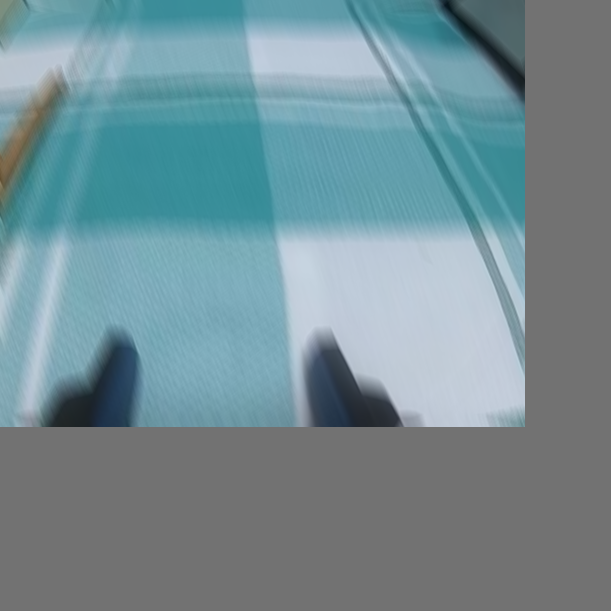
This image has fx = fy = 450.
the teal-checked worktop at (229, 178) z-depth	17.2 cm
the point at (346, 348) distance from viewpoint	12.6 cm
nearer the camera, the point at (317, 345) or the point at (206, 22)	the point at (317, 345)
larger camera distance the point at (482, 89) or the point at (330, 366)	the point at (482, 89)
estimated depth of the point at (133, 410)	10.6 cm
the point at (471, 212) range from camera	17.0 cm
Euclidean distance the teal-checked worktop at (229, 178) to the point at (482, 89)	18.0 cm
